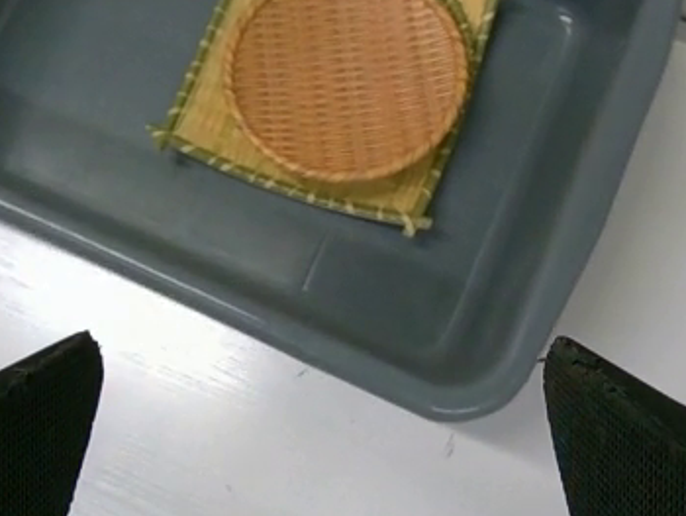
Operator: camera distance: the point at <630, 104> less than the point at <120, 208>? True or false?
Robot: True
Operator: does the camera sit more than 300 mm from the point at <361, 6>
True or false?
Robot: True
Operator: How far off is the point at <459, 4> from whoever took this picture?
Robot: 580 mm
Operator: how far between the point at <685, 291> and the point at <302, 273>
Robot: 284 mm
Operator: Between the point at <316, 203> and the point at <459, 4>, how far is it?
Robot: 186 mm
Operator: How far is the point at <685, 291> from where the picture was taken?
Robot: 568 mm
